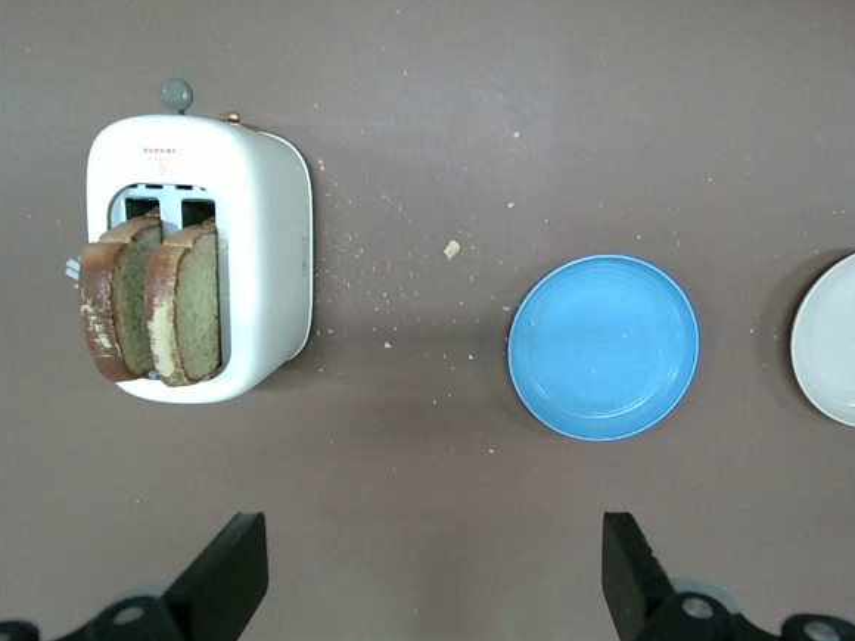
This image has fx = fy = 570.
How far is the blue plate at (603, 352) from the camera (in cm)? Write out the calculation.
Real size ≈ 19.8 cm
Opposite edges: (509, 347), (698, 347)
Size in pixels = 698 − 509 = 189 px
Depth = focal length × real size / size in pixels = 570 × 19.8 / 189 = 59.7 cm
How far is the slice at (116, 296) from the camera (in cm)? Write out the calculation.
Real size ≈ 11.0 cm
Opposite edges: (111, 380), (122, 223)
Size in pixels = √((122 − 111)² + (380 − 223)²) = 157 px
Depth = focal length × real size / size in pixels = 570 × 11.0 / 157 = 39.9 cm
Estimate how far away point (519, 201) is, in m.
0.58
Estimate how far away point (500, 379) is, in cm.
61.8
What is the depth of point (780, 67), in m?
0.56
